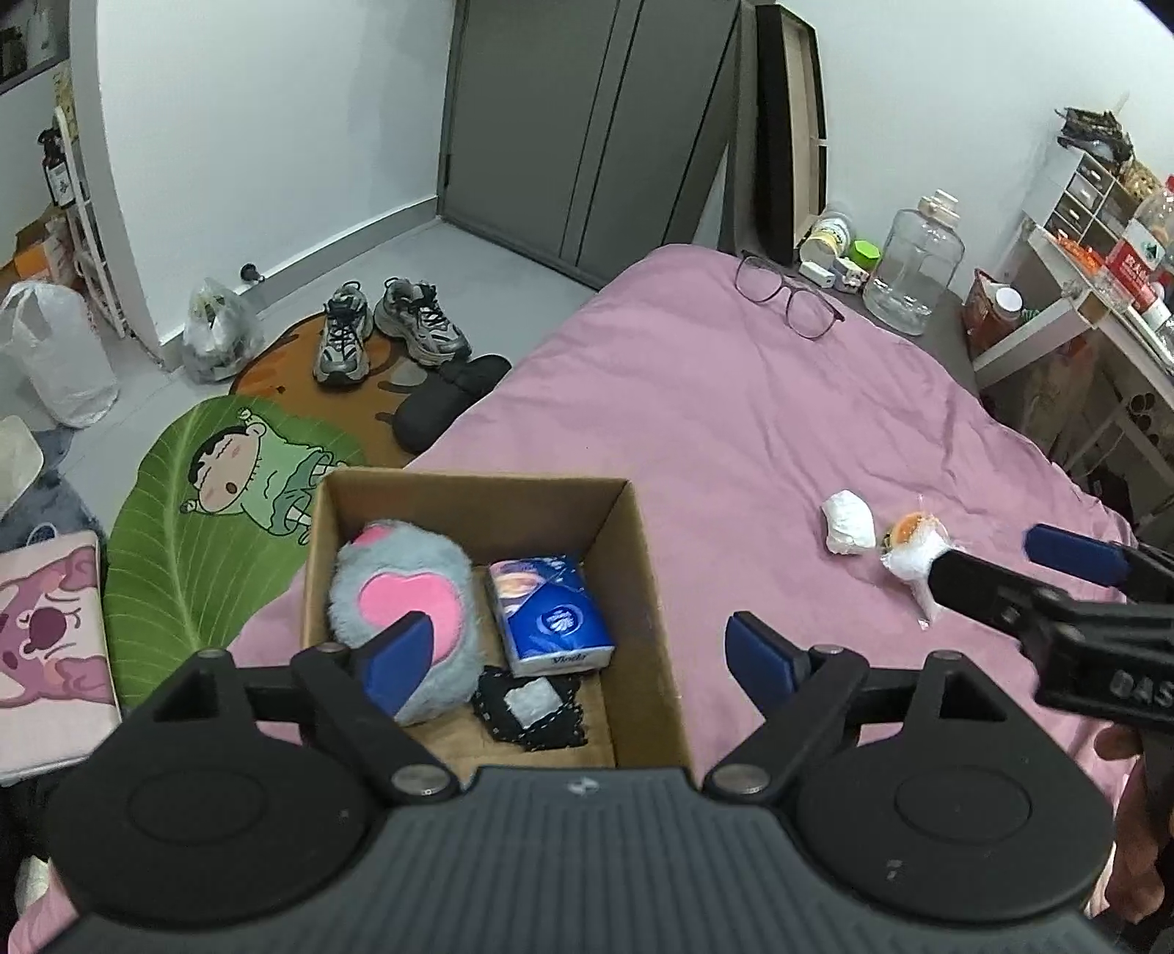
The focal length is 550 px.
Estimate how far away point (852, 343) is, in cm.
56.6
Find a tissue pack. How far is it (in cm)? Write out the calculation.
Pixel: (551, 613)
Opposite edges: (499, 629), (595, 602)
Size in the image = √((595 - 499)² + (629 - 602)²) = 100 px
Real size ≈ 5.5 cm
Depth = focal length · real size / size in the image = 550 · 5.5 / 100 = 30.2 cm
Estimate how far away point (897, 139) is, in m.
0.769
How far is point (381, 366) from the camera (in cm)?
106.5
